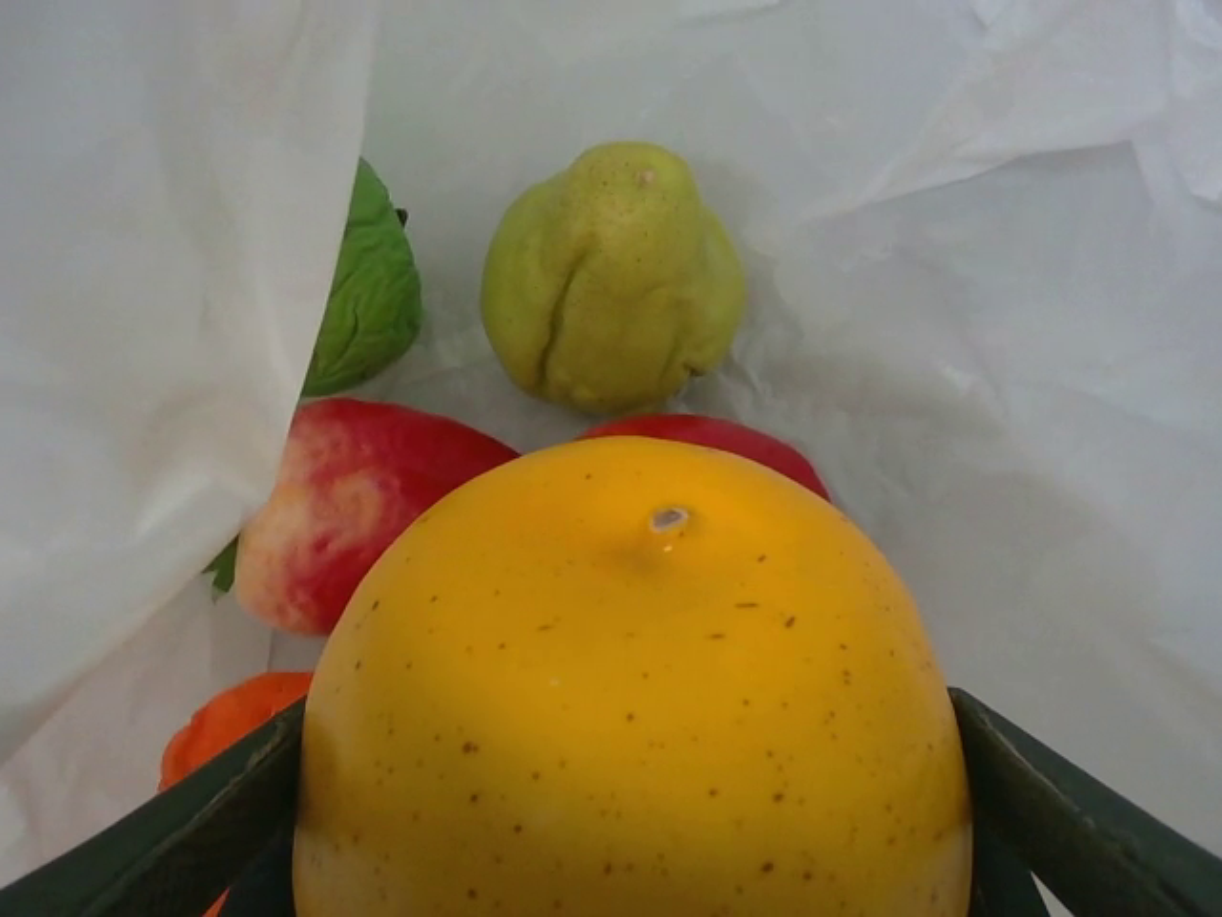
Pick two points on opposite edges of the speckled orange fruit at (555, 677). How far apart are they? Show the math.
Real size ~ 6.9 cm
Endpoints: (314, 677), (942, 677)
Size in the image = 942 - 314 = 628 px
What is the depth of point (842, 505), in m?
0.198
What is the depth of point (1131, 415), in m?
0.198
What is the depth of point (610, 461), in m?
0.090
